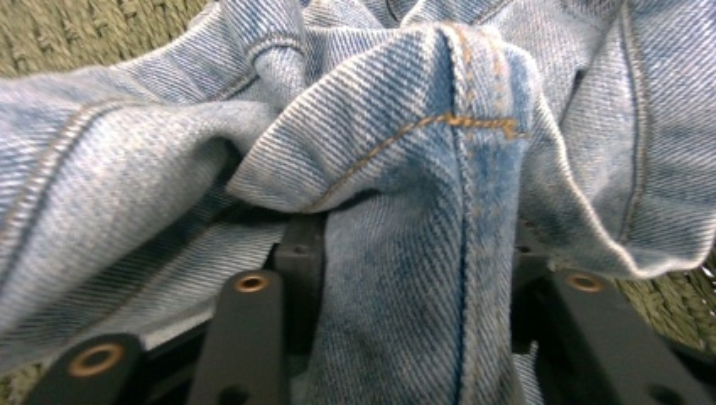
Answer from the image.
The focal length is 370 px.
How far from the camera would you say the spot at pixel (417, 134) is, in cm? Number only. 6.2
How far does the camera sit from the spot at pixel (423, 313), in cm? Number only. 6.4
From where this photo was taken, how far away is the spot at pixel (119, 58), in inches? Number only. 6.1
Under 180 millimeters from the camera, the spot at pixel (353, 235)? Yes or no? yes
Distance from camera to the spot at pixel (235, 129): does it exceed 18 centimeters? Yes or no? no
